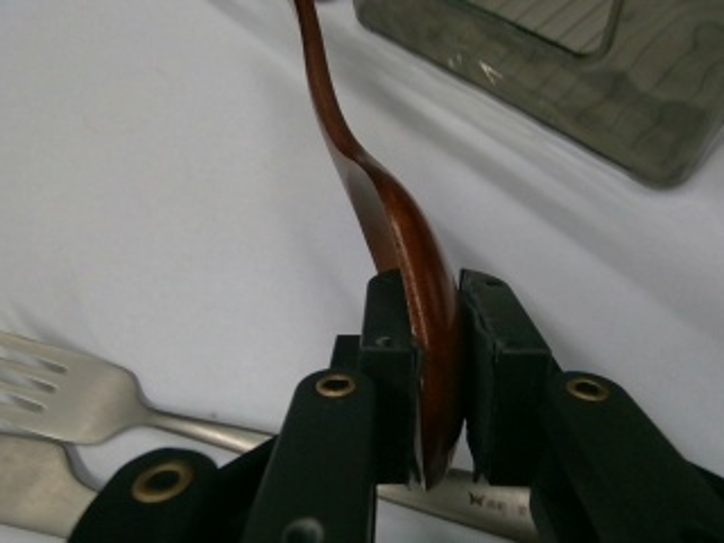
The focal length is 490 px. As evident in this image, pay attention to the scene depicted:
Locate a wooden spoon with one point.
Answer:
(392, 213)

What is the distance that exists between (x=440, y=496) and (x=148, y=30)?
0.786 feet

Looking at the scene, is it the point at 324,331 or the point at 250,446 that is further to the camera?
the point at 324,331

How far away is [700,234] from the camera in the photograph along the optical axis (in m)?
0.135

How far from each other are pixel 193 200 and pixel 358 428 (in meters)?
0.138

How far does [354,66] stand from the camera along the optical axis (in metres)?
0.198

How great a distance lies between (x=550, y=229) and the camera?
14.5 centimetres

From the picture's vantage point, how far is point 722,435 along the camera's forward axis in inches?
4.30

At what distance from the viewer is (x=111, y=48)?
9.22 inches

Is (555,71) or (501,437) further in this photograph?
(555,71)

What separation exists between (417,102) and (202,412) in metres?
0.128

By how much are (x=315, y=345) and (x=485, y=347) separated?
7.4 centimetres

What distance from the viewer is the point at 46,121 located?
0.215 meters

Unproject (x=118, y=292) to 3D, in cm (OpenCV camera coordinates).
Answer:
(-7.8, 0.7, 16.2)

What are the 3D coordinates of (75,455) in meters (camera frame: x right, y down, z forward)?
(-0.077, 0.050, 0.135)

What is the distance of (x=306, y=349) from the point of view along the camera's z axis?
5.52 inches

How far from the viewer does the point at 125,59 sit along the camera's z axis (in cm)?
22.7

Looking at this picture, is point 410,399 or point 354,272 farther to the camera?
point 354,272
